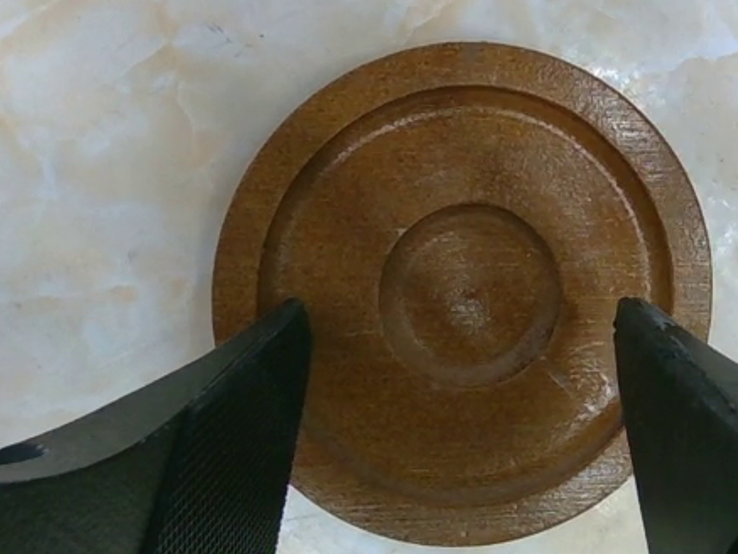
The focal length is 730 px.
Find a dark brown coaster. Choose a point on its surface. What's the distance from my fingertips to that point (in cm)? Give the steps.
Where the fingertips would meet: at (461, 318), depth ≈ 14.9 cm
Dark brown coaster: at (466, 201), depth ≈ 16.0 cm
Ahead = object depth - fingertip depth = 16.0 - 14.9 = 1.1 cm
Right of the fingertips ≈ 0.1 cm
Down from the fingertips ≈ -2.4 cm
Total distance = √(ahead² + right² + down²) = √(1.1² + 0.1² + (-2.4)²) = 2.6 cm
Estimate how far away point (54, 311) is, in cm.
15.3
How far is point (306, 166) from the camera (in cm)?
15.6
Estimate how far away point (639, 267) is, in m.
0.17
